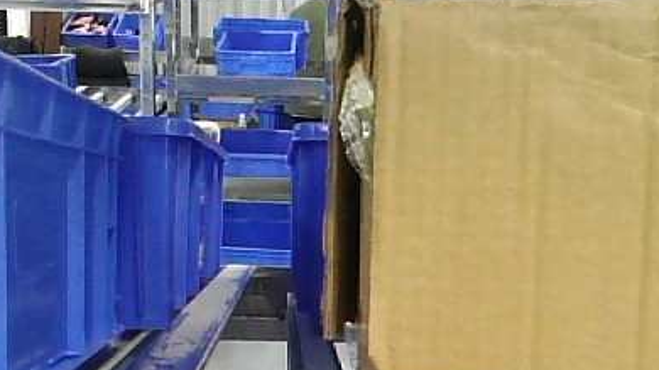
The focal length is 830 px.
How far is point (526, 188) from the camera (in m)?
0.334
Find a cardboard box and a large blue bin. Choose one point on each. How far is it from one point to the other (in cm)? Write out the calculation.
Cardboard box: pixel (588, 212), depth ≈ 33.3 cm
Large blue bin: pixel (173, 169), depth ≈ 66.3 cm
Offset in the image plane ≈ 22.2 cm
Depth offset = 66.3 − 33.3 = 33.0 cm
Straight-line distance = √(offset in the image plane² + depth offset²) = √(22.2² + 33.0²) = 39.8 cm
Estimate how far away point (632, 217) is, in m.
0.331
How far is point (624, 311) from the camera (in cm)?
33.5
